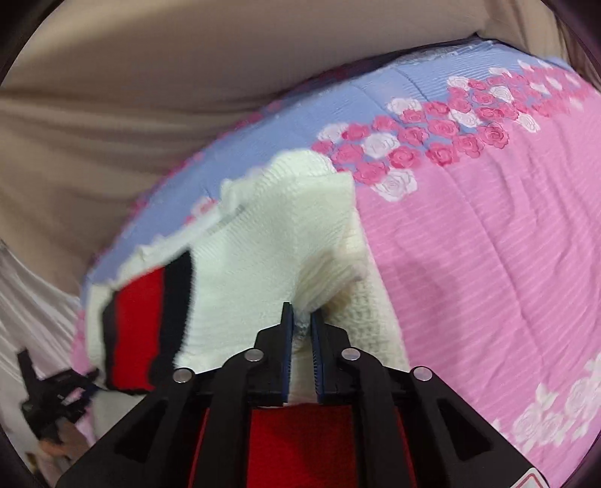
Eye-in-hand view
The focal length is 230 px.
Pixel [318, 214] lies at roughly 13 cm from the camera.
From the viewpoint of this photo, pixel [276, 365] is 7 cm away.
distance from pixel [471, 98] to pixel [313, 95] is roughly 23 cm
Between pixel [276, 365] and pixel [318, 214], the distance is 8 cm.
Between pixel [313, 95] and pixel [131, 309], the one more in the foreground is pixel [131, 309].
